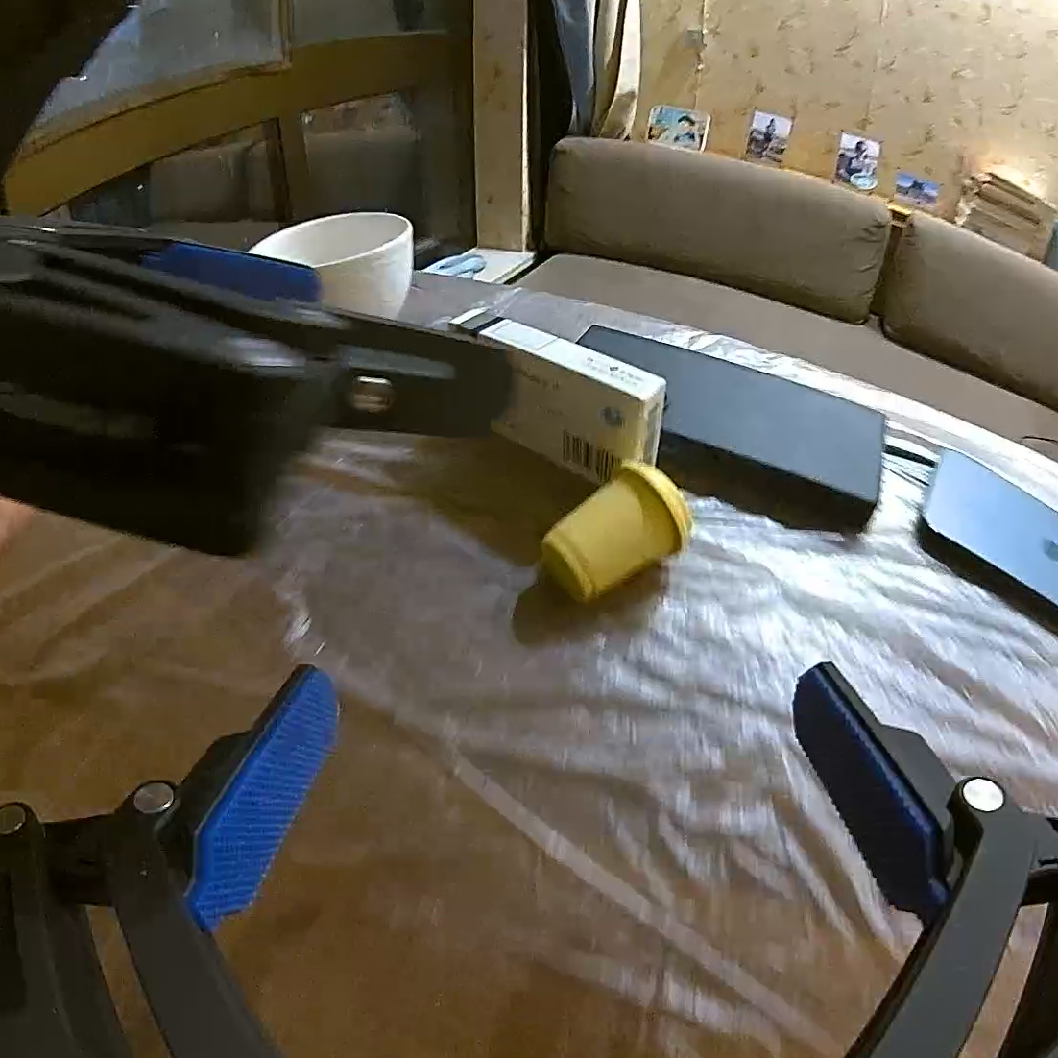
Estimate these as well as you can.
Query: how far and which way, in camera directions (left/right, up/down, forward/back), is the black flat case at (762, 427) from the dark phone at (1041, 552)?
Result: 133 mm left, then 55 mm up, then 37 mm forward
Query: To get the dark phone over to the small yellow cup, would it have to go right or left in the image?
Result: left
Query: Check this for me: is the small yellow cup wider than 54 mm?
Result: nope
